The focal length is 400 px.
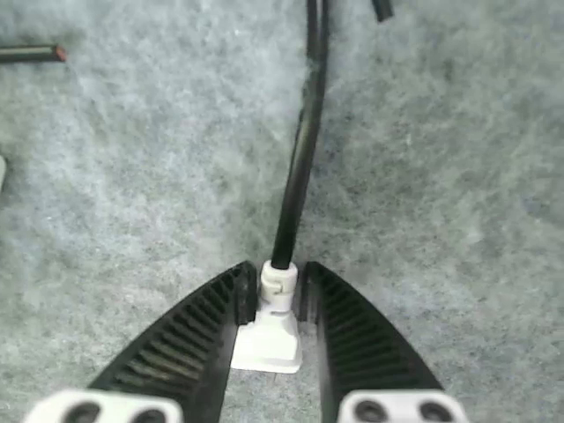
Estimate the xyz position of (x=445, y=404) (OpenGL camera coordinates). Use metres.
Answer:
(0.028, -0.035, -0.073)

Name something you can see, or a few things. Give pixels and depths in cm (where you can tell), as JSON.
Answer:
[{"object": "black cord", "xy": [300, 150]}, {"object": "white plug", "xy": [267, 343], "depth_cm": 12.6}]

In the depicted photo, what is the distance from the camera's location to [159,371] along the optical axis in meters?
0.083

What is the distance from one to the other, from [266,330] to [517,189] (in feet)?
0.273

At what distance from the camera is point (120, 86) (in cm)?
10.0

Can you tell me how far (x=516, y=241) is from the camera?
11.7 centimetres

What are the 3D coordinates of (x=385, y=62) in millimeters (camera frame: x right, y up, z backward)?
(23, 36, -97)

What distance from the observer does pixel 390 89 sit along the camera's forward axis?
9.9 cm

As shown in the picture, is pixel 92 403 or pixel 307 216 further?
pixel 307 216

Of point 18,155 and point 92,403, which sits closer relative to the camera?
point 92,403

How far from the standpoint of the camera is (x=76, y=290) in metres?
0.128

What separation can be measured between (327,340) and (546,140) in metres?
0.077

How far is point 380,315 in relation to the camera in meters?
0.101

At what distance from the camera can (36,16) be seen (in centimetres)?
9.3

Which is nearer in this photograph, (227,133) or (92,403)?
(92,403)

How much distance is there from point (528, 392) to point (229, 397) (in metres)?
0.109

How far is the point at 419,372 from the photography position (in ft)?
0.275

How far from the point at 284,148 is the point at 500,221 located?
0.215ft
